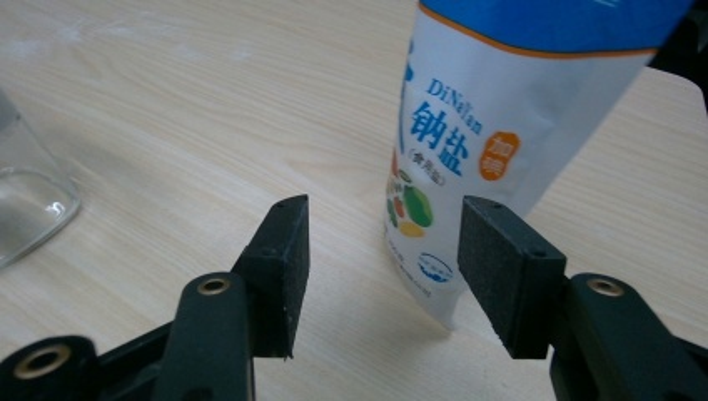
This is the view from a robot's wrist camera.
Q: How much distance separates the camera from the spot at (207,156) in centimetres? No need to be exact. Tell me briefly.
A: Maybe 26 cm.
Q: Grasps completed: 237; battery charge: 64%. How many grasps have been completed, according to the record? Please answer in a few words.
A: 237 grasps
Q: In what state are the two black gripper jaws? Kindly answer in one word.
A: Open
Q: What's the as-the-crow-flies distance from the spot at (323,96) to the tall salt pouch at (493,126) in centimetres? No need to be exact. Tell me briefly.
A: I get 23 cm.
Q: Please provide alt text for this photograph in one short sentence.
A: A black two-jaw gripper faces a blue and white salt pouch on a pale wood-grain table.
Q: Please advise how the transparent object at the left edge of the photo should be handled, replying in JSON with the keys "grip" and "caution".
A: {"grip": "Hold it gently and evenly by its sides", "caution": "Avoid knocking it, as it may be breakable"}
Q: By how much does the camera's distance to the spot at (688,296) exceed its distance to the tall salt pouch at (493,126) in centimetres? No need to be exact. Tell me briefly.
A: 11 cm behind.
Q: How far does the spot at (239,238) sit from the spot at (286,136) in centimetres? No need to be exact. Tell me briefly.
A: I get 10 cm.
